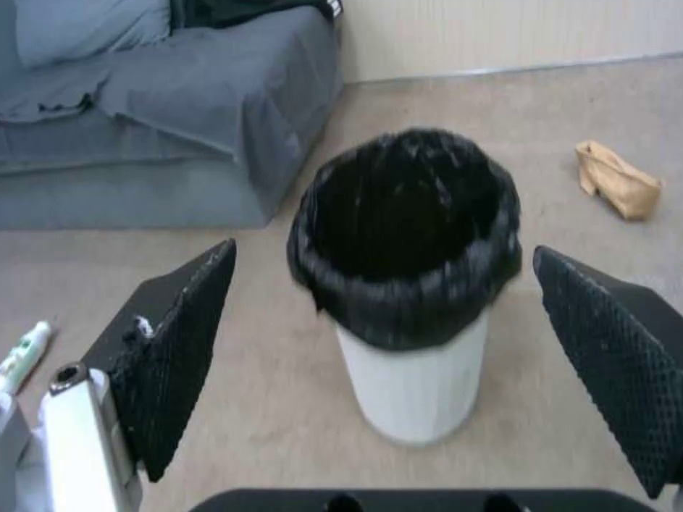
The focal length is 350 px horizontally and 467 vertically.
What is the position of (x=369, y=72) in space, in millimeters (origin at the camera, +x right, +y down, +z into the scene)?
(112, -553, 1432)

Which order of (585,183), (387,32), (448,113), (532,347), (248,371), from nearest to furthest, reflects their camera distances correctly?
1. (532,347)
2. (248,371)
3. (585,183)
4. (448,113)
5. (387,32)

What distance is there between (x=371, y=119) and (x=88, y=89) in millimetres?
808

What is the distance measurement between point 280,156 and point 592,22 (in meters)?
1.048

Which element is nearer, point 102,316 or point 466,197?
point 466,197

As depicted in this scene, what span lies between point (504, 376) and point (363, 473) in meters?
0.240

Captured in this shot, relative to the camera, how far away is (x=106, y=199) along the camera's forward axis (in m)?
1.038

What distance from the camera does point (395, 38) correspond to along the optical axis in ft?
4.383

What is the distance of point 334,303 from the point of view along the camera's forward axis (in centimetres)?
37.2

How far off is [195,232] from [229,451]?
56.1cm

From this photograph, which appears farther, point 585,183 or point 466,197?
point 585,183

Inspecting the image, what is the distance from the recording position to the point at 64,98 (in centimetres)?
88.3

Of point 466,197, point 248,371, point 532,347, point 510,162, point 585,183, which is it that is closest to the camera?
point 466,197

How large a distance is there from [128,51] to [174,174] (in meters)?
0.499

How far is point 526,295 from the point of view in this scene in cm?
62.2

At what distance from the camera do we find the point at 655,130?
2.781 feet

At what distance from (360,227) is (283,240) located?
392mm

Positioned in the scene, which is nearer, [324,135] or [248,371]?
[248,371]

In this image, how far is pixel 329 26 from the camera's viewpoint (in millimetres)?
1174

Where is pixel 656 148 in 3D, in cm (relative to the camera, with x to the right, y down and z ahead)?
(72.2, -18.6, 80.3)

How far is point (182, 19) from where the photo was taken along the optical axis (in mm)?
1293

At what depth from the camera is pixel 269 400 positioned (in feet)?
1.989

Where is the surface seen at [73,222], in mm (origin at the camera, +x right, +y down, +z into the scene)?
(-859, -80, 1135)
